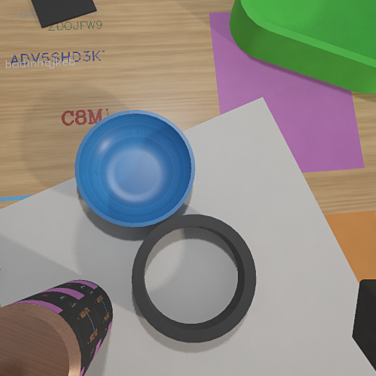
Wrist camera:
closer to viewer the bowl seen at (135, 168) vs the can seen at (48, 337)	can
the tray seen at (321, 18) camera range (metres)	0.347
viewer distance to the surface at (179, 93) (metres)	0.327
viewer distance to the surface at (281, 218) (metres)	0.316
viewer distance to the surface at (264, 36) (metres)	0.305
